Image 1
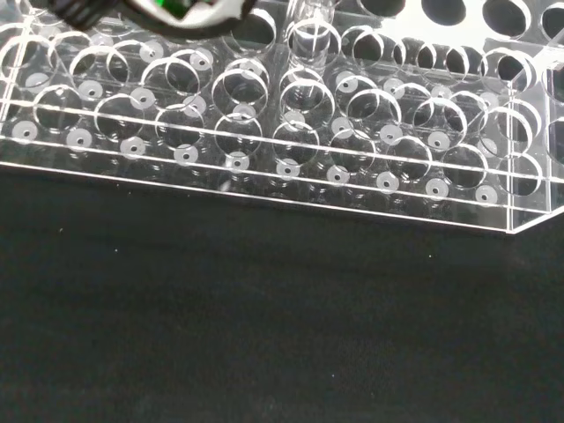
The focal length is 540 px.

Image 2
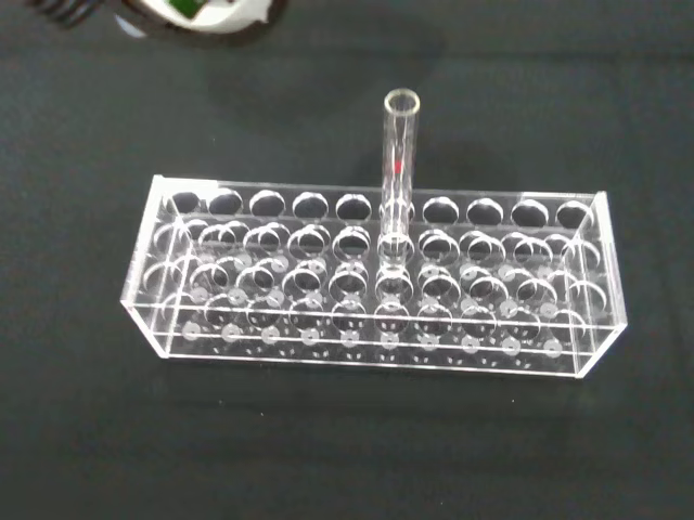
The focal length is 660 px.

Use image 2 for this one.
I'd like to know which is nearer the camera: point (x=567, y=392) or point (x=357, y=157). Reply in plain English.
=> The nearer one is point (x=567, y=392).
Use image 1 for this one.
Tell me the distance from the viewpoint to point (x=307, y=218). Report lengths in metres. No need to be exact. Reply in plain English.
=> Estimated at 0.25 meters.
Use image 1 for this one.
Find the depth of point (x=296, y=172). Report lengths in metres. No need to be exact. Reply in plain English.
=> Approximately 0.25 meters.
